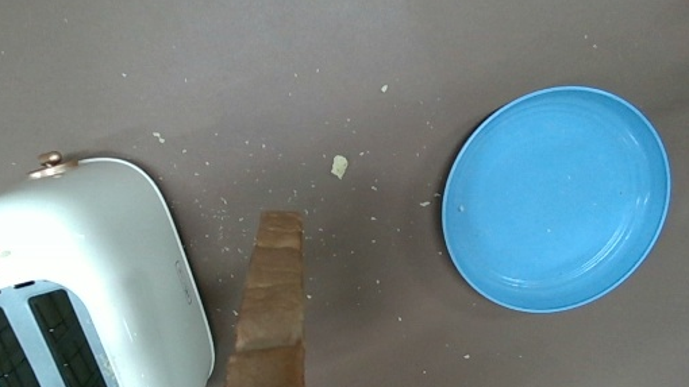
[request] In a right-to-left scan of the image, is the blue plate at (557, 190) met before or after the midpoint?
[1] after [2] before
[reply] 2
[request] With the gripper at the image centre, which of its sides is less likely to bump the blue plate at (557, 190), left or right?
[1] left [2] right
[reply] 1
